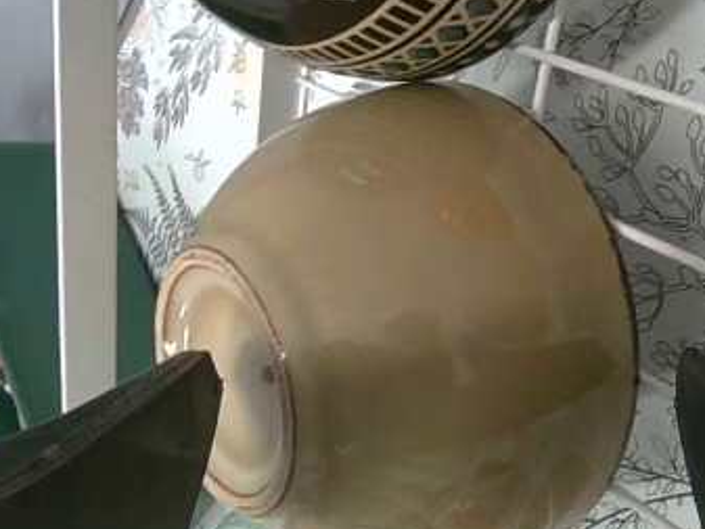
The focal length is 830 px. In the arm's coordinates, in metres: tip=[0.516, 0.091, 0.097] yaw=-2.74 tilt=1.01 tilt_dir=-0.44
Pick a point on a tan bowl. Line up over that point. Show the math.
Tan bowl: pixel (413, 323)
Going straight down, the gripper lands at: (445, 372)
Error right in the image ≈ 0.001 m
Error up in the image ≈ 0.010 m
Image right, in the arm's axes = (cos(yaw), sin(yaw)) = (cos(-2.74), sin(-2.74)) = (-0.920, -0.391)
Image up, in the arm's axes = (-sin(yaw), cos(yaw)) = (0.391, -0.920)
Move = error right * image right + error up * image up = 0.001 * (-0.920, -0.391) + 0.010 * (0.391, -0.920) = (0.003, -0.010) m
Goal = tip + move = (0.516, 0.091) + (0.003, -0.010) = (0.519, 0.081) m
Distance to move = sqrt(0.003^2 + (-0.010)^2) = 0.010 m
Lined up before moving (within 0.02 m)? 0.010 < 0.02, so yes
